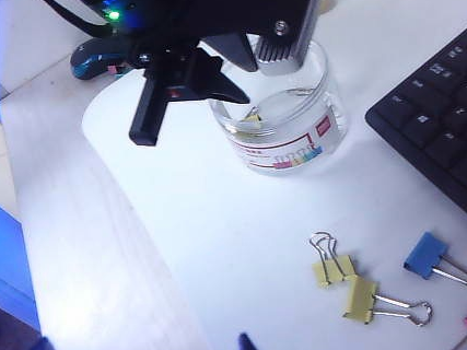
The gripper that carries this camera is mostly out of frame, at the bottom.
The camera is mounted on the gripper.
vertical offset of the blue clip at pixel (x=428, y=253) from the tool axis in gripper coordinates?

139 mm down

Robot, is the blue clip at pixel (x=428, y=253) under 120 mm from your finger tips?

no

